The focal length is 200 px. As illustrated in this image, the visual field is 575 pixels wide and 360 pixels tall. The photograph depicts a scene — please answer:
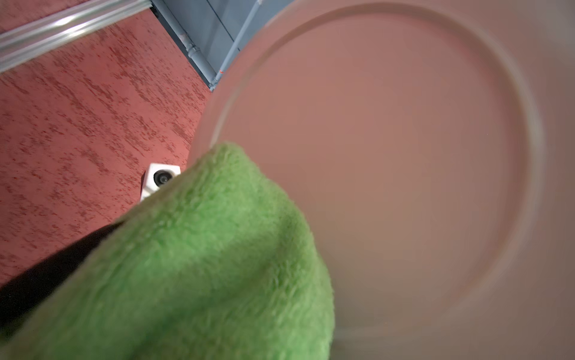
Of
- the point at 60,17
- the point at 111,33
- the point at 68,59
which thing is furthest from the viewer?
the point at 111,33

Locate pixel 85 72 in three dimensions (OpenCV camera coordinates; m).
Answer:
(-0.481, -0.239, 0.483)

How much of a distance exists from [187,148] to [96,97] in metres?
0.226

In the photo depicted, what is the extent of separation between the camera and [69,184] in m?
0.470

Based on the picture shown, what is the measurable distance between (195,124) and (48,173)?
13.25 inches

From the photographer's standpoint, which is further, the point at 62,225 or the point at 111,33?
the point at 111,33

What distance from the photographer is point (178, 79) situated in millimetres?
587

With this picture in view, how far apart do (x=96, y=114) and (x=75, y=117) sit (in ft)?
0.128

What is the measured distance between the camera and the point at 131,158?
20.89 inches

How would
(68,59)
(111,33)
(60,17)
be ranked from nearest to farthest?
(60,17), (68,59), (111,33)

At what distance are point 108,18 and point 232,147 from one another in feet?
2.292

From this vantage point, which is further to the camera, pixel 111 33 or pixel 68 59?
pixel 111 33

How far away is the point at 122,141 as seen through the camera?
1.709 feet

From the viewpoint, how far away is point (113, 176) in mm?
512

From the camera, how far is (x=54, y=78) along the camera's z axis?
0.456 metres

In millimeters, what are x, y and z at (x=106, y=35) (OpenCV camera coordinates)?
(-448, -336, 503)

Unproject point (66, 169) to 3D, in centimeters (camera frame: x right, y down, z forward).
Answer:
(-51.0, -2.1, 46.7)

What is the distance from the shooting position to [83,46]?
48.1cm

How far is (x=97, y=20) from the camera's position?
481 millimetres

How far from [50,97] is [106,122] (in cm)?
10.3

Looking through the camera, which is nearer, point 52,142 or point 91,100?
point 52,142

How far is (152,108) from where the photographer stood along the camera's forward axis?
21.85 inches

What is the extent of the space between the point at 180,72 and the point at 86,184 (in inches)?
14.36
